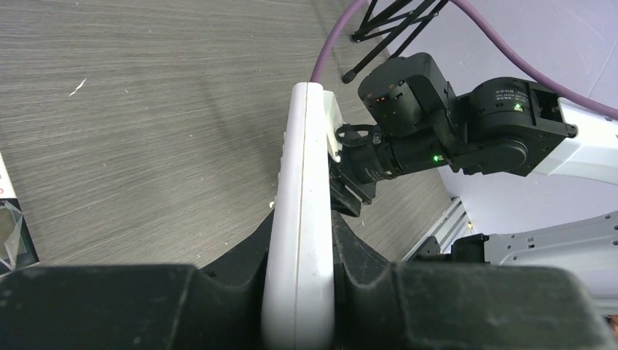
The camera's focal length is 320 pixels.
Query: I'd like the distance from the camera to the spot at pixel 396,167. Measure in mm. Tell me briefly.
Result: Looks like 341 millimeters.
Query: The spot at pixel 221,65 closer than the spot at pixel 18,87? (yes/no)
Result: No.
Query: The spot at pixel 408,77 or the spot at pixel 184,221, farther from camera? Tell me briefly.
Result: The more distant is the spot at pixel 184,221.
